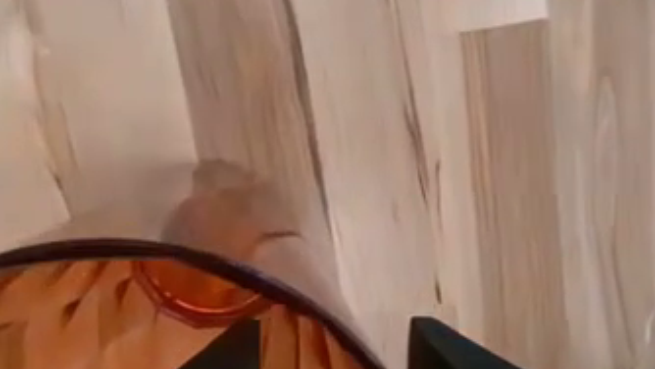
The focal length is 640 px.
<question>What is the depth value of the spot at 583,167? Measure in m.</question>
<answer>I'd say 0.250 m.</answer>
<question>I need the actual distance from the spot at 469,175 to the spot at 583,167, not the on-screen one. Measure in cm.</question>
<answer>Looks like 4.4 cm.</answer>
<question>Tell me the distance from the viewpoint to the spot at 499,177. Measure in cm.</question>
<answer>Looks like 24.7 cm.</answer>
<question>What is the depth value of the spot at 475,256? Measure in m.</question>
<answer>Somewhere near 0.253 m.</answer>
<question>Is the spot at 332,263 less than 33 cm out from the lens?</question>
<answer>Yes.</answer>
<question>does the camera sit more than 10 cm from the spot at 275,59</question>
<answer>Yes.</answer>
